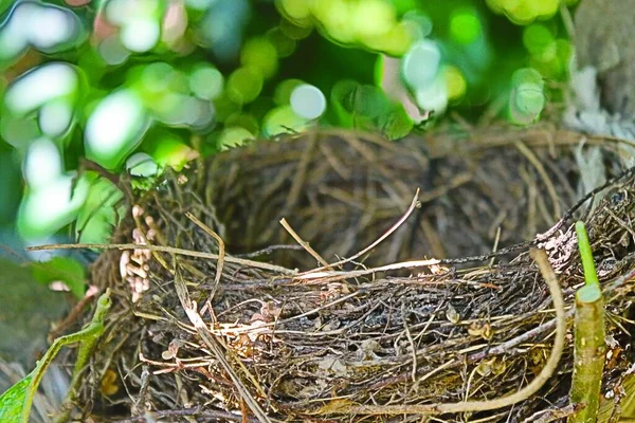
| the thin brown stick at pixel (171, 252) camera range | 10.2 inches |
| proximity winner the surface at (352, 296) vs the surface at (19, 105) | The surface at (352, 296) |
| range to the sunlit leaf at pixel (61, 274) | 11.8 inches |
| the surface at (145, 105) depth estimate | 13.6 inches |
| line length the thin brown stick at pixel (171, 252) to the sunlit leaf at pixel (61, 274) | 2.1 inches |
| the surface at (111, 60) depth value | 13.3 inches |
